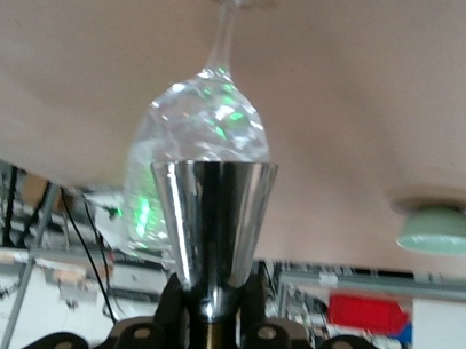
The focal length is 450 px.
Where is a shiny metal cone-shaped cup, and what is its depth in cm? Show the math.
Location: (214, 200)
Edges: (214, 161), (214, 322)
Size in the image = 322 - 161 = 161 px
Physical size ≈ 5.0 cm
Distance from the camera = focal length · physical size / size in the image = 450 · 5.0 / 161 = 14.0 cm
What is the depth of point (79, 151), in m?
0.710
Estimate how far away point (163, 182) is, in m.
0.136
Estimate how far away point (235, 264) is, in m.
0.137
